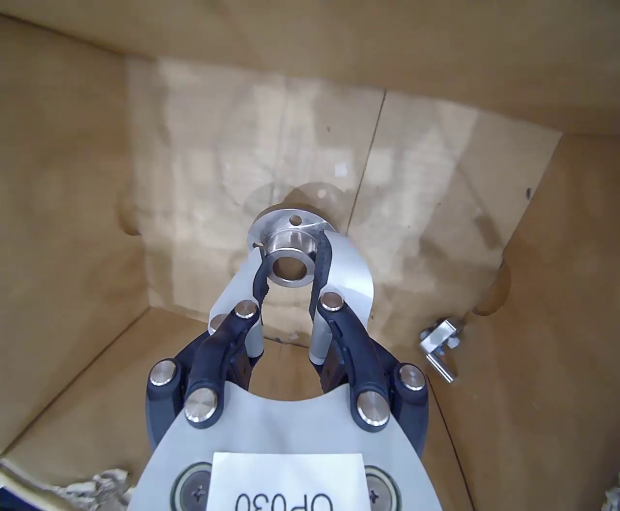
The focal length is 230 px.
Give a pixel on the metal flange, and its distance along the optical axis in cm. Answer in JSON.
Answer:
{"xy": [290, 227], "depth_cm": 14.2}

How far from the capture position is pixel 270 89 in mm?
146

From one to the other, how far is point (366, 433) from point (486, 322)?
0.172 m

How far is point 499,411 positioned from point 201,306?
0.252 m

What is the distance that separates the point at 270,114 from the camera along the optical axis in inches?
6.02

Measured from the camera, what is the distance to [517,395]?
0.419ft

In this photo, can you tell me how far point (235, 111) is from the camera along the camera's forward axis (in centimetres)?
15.5

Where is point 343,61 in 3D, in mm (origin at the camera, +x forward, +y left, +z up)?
(110, -23, 90)

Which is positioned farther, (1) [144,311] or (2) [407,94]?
(1) [144,311]

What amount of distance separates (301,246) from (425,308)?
0.450ft

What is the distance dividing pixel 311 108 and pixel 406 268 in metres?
0.136

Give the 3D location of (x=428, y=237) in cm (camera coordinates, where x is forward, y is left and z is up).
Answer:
(17.0, -9.9, 0.6)

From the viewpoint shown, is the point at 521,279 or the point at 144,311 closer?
the point at 521,279

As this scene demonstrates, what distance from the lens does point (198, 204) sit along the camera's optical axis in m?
0.188

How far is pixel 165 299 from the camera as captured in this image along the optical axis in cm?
23.6

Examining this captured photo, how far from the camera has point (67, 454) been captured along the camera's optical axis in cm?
12.7

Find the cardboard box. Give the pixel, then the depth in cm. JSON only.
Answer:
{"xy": [73, 193], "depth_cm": 14.6}

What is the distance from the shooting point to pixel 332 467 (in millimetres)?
51
